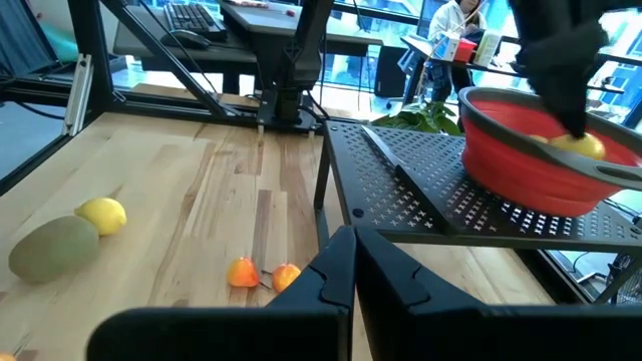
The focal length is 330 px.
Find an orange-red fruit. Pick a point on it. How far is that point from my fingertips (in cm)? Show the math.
Where the fingertips would meet: at (359, 235), depth ≈ 10.9 cm
Orange-red fruit: at (242, 276), depth ≈ 34.5 cm
Forward = object depth − fingertip depth = 34.5 − 10.9 = 23.6 cm
Right of the fingertips ≈ -10.1 cm
Down from the fingertips ≈ 8.3 cm
Total distance = √(forward² + right² + down²) = √(23.6² + (-10.1)² + 8.3²) = 27.0 cm
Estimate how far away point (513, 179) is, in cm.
31.1
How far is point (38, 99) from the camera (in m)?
0.625
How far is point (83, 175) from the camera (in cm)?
46.5
